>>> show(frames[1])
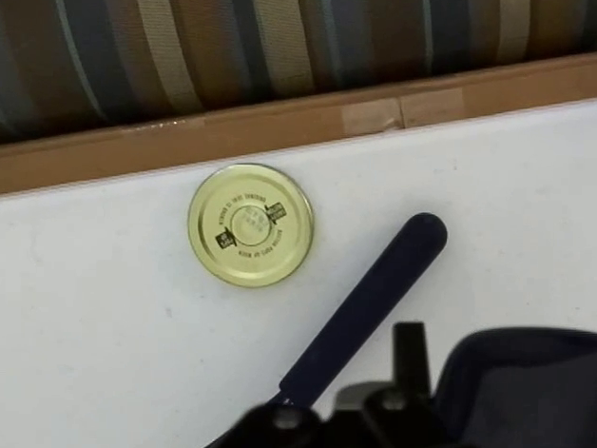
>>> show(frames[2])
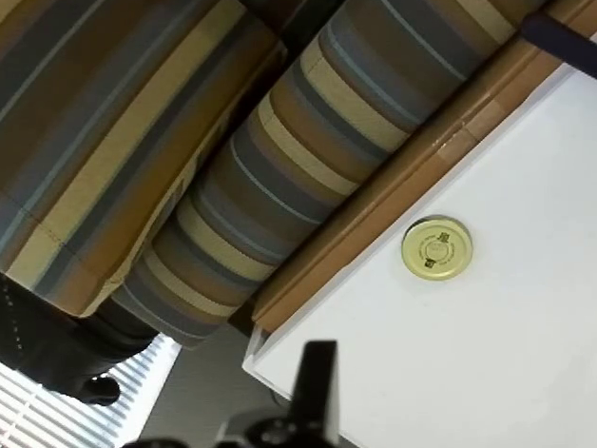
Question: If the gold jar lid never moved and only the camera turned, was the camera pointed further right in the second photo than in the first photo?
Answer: no

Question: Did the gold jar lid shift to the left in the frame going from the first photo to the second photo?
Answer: no

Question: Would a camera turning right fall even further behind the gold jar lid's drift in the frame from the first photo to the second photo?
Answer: no

